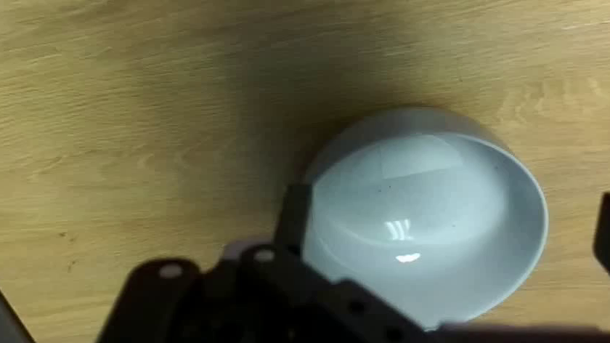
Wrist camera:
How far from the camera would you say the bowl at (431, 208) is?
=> around 16.3 inches
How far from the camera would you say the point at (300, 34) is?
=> around 13.6 inches
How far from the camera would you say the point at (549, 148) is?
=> around 15.4 inches
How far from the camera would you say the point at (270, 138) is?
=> around 15.2 inches
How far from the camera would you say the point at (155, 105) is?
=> around 14.7 inches
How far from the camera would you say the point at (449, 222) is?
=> around 16.5 inches
